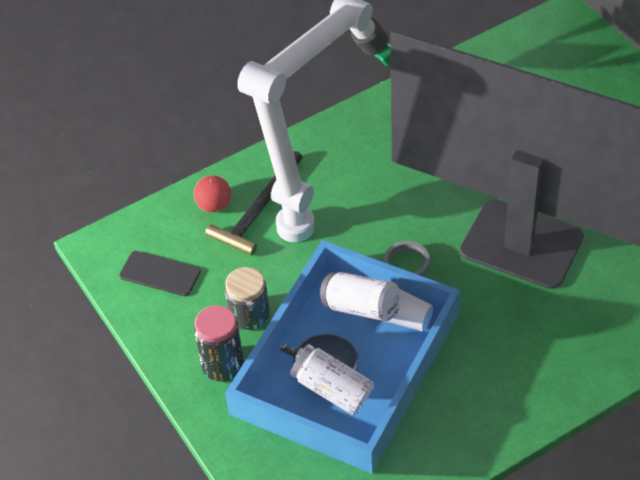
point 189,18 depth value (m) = 4.54
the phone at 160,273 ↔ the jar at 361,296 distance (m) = 0.46
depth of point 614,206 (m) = 2.76
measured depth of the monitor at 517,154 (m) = 2.76
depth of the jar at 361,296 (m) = 2.74
